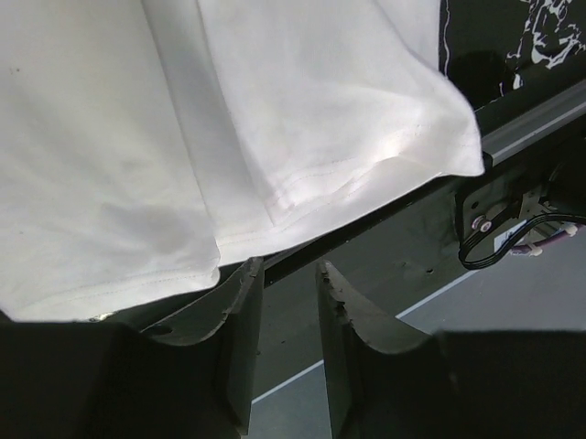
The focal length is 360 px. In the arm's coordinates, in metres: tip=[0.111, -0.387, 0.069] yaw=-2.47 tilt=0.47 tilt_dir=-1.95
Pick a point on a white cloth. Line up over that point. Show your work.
White cloth: pixel (184, 137)
Spot straight below the gripper: (250, 203)
Error right in the image ≈ -0.026 m
Error up in the image ≈ 0.040 m
Image right, in the arm's axes = (cos(yaw), sin(yaw)) = (cos(-2.47), sin(-2.47)) = (-0.783, -0.622)
Image up, in the arm's axes = (-sin(yaw), cos(yaw)) = (0.622, -0.783)
Move = error right · image right + error up · image up = -0.026 · (-0.783, -0.622) + 0.040 · (0.622, -0.783) = (0.045, -0.015) m
Target = tip + move = (0.111, -0.387) + (0.045, -0.015) = (0.156, -0.402) m
Distance to move = √(0.045² + (-0.015)²) = 0.047 m
Lined up before the move (within 0.02 m)? 0.047 ≥ 0.02, so no
